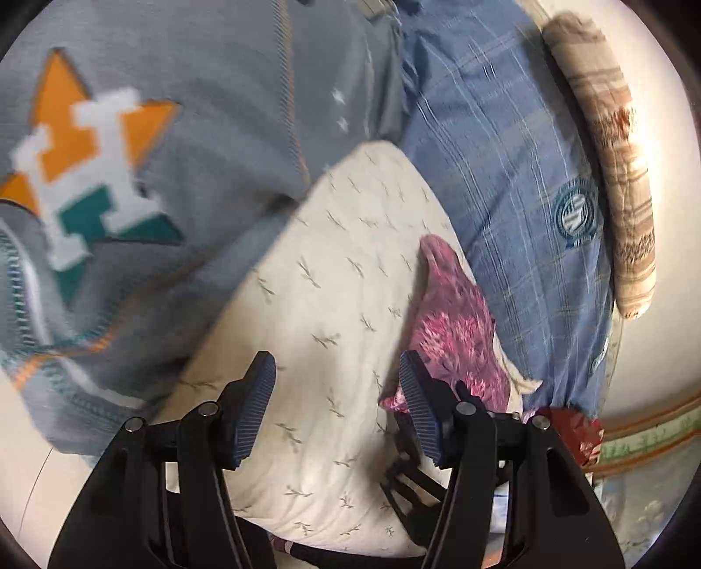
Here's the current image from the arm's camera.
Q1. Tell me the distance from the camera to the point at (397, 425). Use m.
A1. approx. 0.224m

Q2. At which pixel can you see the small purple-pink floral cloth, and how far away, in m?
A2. (456, 332), 0.287m

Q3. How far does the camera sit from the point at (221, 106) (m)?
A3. approx. 0.092m

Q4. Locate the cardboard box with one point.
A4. not in this picture

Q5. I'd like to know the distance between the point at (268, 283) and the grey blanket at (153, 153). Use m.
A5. approx. 0.111m

